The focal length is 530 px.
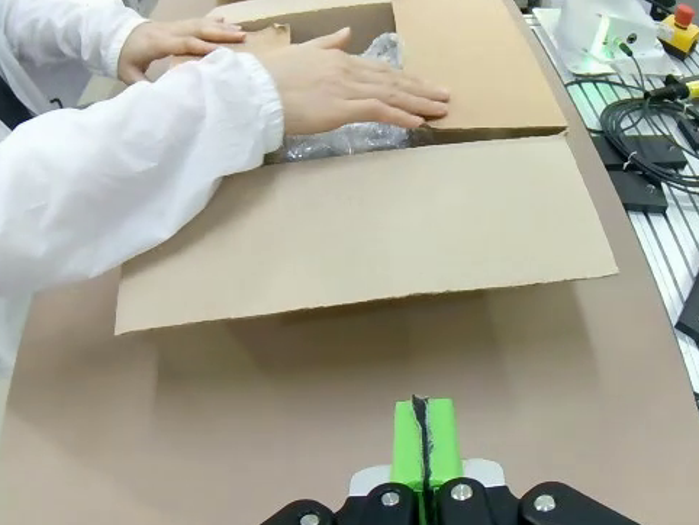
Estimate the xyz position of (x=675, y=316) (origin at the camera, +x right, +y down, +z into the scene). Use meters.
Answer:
(0.392, 0.063, 0.547)

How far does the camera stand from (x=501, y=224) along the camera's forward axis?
13.39 inches

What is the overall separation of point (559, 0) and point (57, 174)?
7.262ft

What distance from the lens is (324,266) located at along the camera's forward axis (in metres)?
0.335

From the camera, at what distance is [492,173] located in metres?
0.366

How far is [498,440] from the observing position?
351 mm

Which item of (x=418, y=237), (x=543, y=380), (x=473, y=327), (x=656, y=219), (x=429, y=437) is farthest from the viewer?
(x=656, y=219)

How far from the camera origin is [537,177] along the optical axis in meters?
0.360

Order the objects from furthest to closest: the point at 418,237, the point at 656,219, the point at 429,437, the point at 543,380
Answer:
the point at 656,219 > the point at 543,380 > the point at 418,237 > the point at 429,437

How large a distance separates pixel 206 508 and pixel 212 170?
240 mm

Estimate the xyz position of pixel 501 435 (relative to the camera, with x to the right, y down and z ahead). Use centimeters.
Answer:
(10.8, 12.5, 35.2)

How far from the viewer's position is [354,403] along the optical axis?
0.381 m

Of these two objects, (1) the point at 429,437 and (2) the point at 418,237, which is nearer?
(1) the point at 429,437

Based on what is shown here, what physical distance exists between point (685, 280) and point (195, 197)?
579 mm

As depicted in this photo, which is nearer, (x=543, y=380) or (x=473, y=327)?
(x=543, y=380)

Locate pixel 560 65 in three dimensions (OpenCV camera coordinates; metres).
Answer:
(0.368, -0.354, 0.836)

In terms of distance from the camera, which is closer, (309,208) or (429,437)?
(429,437)

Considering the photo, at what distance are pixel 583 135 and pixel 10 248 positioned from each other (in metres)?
0.537

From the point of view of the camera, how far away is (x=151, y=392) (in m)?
0.402

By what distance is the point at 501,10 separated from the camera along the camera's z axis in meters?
0.493

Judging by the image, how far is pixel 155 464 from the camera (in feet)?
1.201

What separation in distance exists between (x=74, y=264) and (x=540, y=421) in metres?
0.347

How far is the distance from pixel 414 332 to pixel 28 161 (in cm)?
30.8
